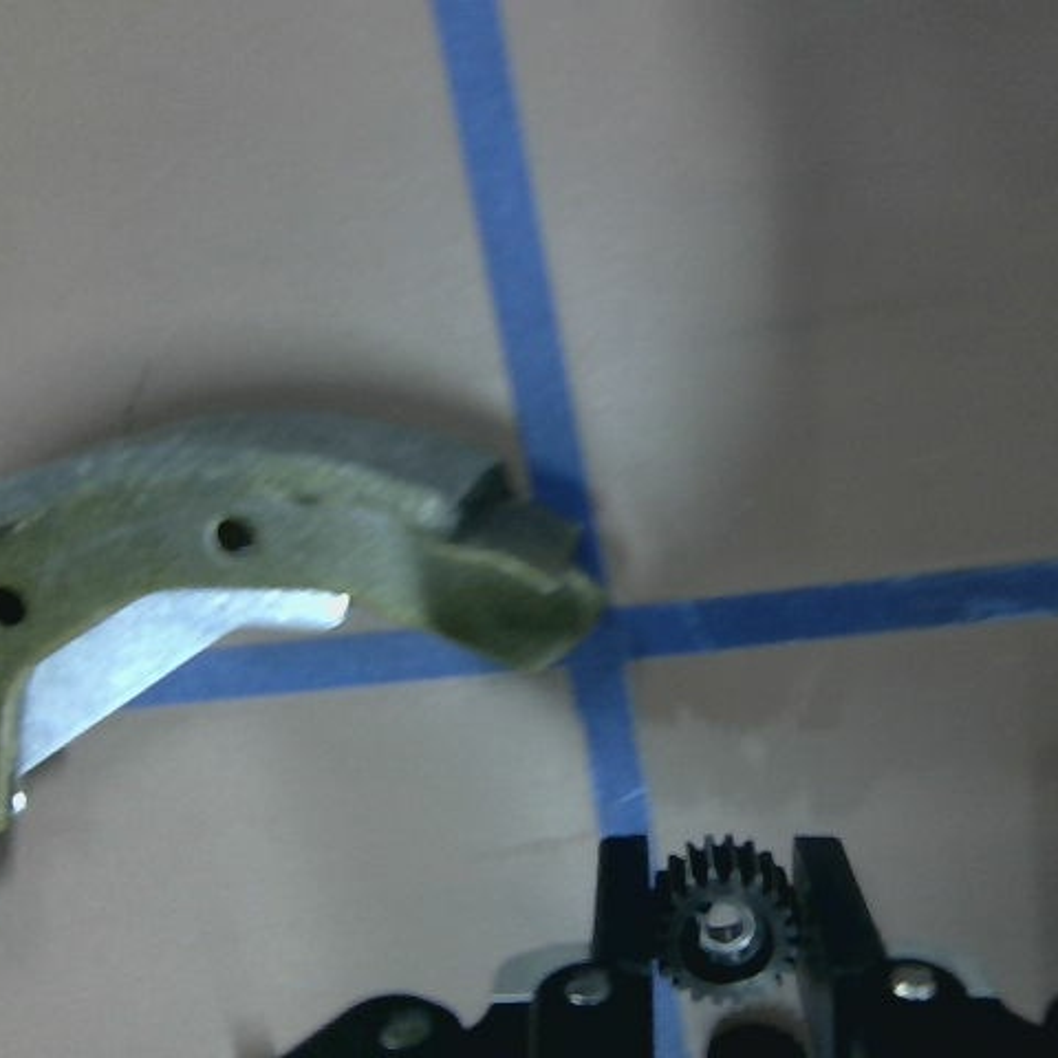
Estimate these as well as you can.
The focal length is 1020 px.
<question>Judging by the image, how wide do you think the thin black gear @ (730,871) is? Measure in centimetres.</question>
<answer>About 1.8 centimeters.</answer>
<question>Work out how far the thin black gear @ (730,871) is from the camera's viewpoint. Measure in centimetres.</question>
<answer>About 14.4 centimeters.</answer>
